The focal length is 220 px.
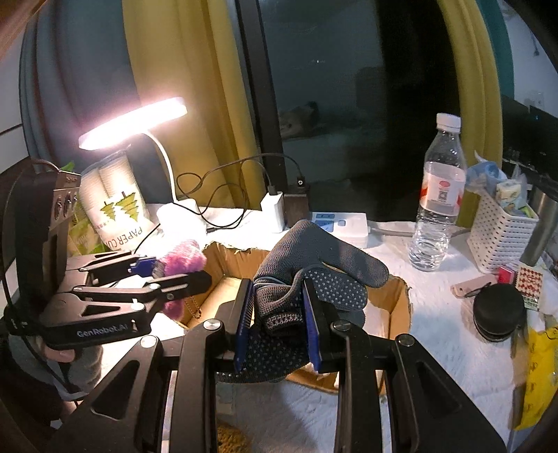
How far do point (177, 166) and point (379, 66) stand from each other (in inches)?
28.54

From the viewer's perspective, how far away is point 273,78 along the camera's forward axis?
0.575 metres

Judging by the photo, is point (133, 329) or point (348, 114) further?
point (348, 114)

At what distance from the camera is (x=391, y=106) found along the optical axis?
22.92 inches

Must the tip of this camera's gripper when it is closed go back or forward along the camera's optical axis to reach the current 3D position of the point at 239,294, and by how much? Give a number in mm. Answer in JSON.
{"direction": "back", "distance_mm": 27}

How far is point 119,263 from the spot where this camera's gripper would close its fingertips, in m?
0.148

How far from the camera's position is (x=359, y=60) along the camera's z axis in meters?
0.518

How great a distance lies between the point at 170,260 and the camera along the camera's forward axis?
159mm

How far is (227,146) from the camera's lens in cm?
54.9

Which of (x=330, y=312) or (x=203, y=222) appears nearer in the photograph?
(x=330, y=312)

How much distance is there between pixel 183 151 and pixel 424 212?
532 mm

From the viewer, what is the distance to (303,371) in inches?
7.28

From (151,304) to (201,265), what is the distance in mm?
56

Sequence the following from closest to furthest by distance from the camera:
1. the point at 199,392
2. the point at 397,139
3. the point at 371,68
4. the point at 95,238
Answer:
the point at 199,392 < the point at 95,238 < the point at 371,68 < the point at 397,139

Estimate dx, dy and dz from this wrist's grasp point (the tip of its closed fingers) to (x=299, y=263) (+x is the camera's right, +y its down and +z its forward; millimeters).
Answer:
(14, -15, 1)

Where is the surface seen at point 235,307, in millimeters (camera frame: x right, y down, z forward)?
(-18, 36, 92)

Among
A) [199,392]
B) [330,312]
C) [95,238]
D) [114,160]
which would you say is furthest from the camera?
[95,238]

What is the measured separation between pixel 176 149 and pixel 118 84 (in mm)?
308

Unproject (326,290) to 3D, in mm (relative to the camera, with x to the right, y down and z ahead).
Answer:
(31, 38, 125)

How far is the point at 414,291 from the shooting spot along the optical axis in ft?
0.806

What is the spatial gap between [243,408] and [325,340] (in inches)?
7.25

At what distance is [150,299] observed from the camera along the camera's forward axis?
119mm

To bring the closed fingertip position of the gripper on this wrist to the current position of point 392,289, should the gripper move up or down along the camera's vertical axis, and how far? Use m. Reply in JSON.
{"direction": "down", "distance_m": 0.031}

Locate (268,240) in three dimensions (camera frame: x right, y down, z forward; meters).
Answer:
(-0.013, 0.022, 0.382)

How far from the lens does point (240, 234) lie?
1.390 feet

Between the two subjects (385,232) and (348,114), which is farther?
(348,114)

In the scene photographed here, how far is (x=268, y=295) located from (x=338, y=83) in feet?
2.374
